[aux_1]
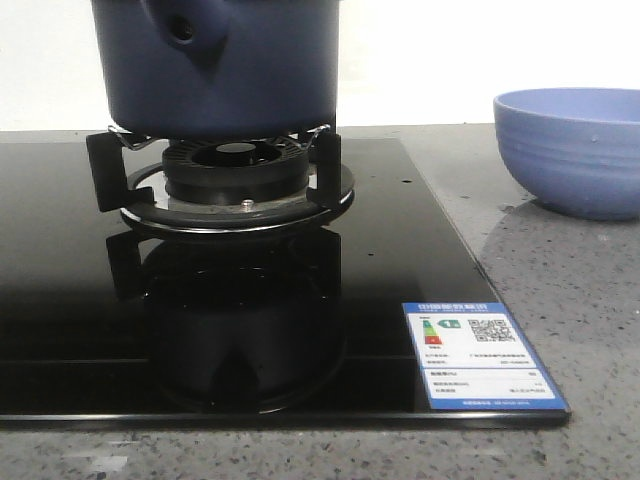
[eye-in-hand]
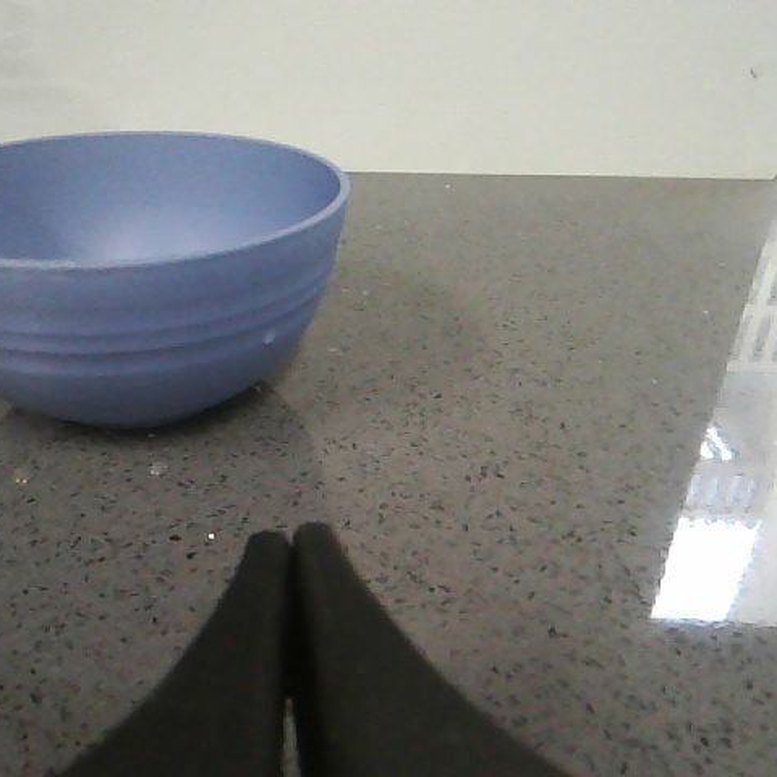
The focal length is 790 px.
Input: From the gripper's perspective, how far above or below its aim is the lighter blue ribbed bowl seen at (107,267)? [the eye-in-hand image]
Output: Up: 27 millimeters
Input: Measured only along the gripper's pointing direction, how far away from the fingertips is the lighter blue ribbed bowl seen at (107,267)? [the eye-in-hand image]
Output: 92 millimeters
